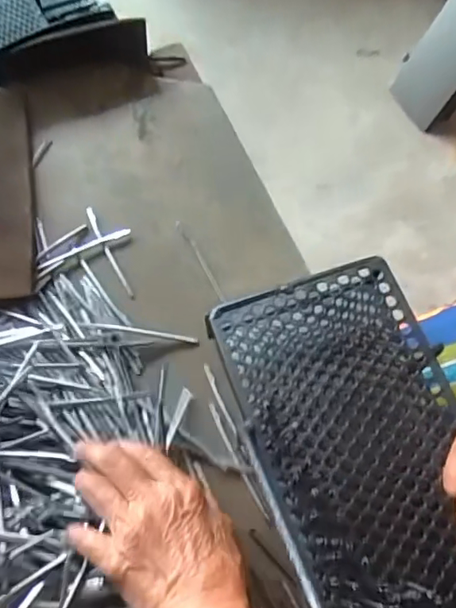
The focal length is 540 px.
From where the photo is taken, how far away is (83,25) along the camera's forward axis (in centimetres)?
56.5

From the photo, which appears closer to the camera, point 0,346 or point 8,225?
point 0,346

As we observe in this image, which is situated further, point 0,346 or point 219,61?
point 219,61

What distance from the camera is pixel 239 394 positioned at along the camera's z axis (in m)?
0.394

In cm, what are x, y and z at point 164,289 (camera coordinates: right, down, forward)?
(-5.9, -1.3, 50.6)

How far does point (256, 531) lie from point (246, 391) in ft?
0.386

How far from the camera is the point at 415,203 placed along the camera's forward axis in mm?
1131

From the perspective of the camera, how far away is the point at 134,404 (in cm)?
44.9

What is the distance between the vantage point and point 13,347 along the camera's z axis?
0.469m

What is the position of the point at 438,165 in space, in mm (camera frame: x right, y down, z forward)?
(449, -295, 1161)

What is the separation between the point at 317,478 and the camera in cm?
36.4

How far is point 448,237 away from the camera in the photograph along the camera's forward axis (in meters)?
1.095

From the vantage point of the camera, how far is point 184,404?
0.464m

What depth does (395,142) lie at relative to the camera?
1.235 metres

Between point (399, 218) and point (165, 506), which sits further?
point (399, 218)

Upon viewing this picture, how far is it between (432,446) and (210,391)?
0.618 ft

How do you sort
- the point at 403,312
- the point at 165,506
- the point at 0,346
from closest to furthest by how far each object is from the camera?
the point at 165,506
the point at 403,312
the point at 0,346

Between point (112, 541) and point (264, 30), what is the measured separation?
1.227 m

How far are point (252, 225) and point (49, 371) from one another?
234 mm

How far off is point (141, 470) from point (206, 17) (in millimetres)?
1205

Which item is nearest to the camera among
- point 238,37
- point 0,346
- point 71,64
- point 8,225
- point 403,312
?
point 403,312

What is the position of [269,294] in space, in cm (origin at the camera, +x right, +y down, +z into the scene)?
(3.2, -0.7, 41.8)

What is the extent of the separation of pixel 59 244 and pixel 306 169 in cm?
81.1
